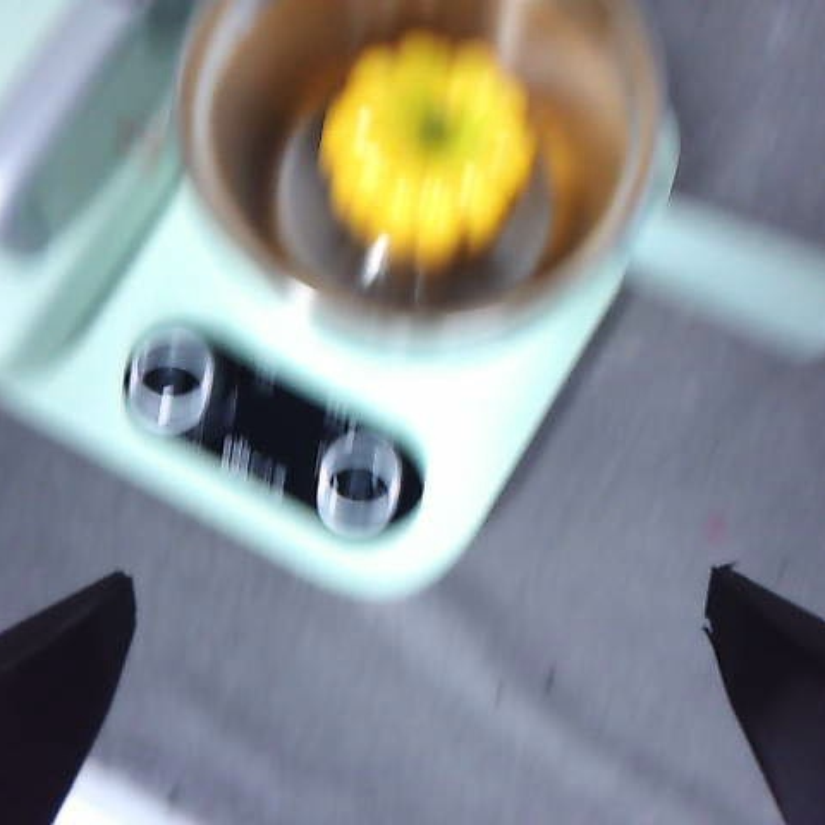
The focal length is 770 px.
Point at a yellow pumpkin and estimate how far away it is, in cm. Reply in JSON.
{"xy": [427, 148], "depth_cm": 28.1}
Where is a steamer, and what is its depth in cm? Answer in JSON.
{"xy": [640, 208], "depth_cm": 24.6}
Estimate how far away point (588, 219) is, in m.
0.26
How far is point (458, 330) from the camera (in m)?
0.24
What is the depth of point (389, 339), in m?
0.25
